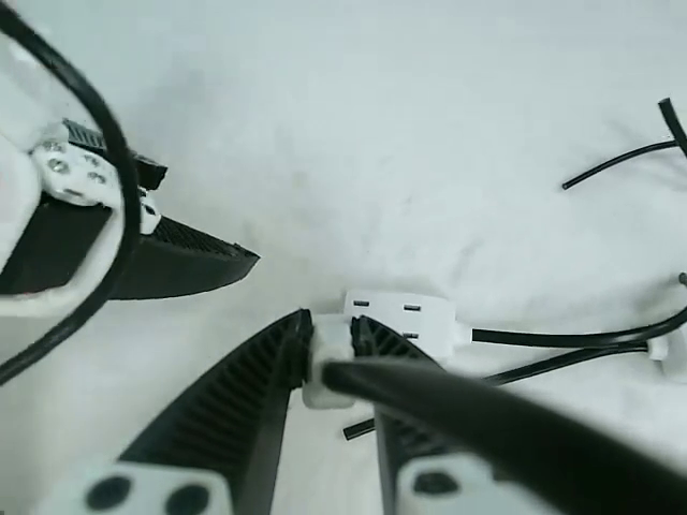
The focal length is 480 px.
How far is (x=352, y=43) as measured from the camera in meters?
0.326

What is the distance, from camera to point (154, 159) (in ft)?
0.930

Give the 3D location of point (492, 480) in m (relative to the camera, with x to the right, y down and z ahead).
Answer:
(0.021, 0.034, 0.073)

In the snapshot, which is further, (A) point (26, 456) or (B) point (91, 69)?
(B) point (91, 69)

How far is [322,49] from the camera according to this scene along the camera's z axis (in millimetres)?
324

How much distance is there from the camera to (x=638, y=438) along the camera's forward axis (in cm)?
19.7

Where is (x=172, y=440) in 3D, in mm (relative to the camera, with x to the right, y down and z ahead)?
(-31, 32, 84)

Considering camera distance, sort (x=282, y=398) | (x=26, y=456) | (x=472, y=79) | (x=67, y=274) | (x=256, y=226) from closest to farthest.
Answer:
1. (x=282, y=398)
2. (x=67, y=274)
3. (x=26, y=456)
4. (x=256, y=226)
5. (x=472, y=79)

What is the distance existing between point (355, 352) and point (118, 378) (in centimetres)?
14.8

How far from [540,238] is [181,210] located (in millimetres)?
189

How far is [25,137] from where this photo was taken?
0.119m

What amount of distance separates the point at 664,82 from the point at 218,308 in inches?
11.53

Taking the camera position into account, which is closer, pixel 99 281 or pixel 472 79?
pixel 99 281

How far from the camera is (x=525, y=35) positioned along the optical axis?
322 millimetres

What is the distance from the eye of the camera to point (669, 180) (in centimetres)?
25.8

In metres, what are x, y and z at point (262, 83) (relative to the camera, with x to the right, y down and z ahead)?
(-0.058, -0.112, 0.311)

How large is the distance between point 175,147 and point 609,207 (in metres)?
0.243

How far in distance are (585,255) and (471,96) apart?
0.397 feet

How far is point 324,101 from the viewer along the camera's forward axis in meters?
0.300

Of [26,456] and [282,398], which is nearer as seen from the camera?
[282,398]

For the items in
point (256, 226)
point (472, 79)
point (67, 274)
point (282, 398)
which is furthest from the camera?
point (472, 79)

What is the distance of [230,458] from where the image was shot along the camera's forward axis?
8.2 centimetres

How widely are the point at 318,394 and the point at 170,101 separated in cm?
25.4
